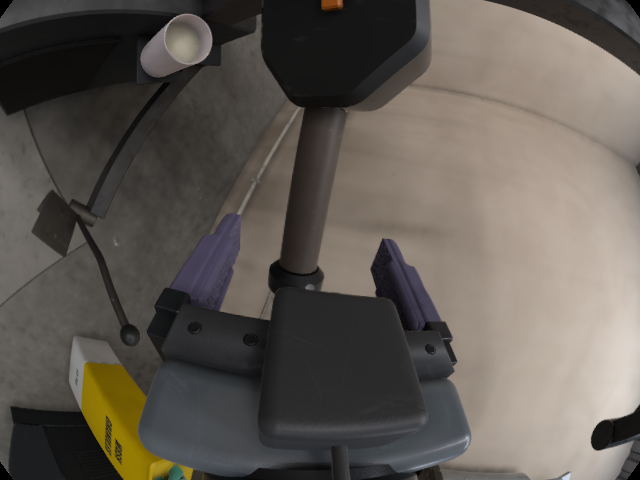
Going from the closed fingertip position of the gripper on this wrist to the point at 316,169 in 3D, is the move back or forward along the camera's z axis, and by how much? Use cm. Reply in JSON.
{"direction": "forward", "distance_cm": 5.5}

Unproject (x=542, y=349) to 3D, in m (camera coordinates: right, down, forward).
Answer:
(0.933, 0.459, 0.587)

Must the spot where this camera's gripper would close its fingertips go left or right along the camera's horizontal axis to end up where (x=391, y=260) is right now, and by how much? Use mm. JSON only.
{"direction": "right", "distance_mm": 50}

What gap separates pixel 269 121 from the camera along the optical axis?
151.0cm

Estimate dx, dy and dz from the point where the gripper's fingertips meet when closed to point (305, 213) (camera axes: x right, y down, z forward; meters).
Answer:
(-0.007, -0.028, 0.069)

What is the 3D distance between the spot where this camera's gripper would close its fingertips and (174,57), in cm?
49.3

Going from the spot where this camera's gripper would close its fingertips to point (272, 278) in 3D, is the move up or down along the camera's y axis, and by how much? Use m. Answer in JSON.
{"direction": "down", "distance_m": 0.040}

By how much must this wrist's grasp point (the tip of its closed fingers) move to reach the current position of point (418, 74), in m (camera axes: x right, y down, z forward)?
(0.107, -0.171, 0.025)

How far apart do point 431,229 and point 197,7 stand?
1097mm

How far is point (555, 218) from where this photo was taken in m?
0.750

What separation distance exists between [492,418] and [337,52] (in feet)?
3.832

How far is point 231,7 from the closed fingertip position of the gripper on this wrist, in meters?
0.507

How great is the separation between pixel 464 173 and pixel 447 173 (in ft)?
0.308

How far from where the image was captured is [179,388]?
4.3 centimetres

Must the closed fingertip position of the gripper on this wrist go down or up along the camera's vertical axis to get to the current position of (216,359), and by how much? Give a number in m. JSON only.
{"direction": "down", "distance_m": 0.030}

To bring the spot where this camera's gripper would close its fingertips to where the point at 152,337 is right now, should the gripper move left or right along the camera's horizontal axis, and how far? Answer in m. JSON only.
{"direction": "left", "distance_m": 0.052}

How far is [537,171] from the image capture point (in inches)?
33.79

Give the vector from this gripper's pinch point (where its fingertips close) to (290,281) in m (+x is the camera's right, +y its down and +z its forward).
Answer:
(-0.025, 0.042, 0.087)

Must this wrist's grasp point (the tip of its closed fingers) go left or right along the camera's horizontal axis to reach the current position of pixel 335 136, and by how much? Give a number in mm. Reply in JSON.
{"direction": "right", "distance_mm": 21}

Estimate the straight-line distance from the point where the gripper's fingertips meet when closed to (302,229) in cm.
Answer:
7.7
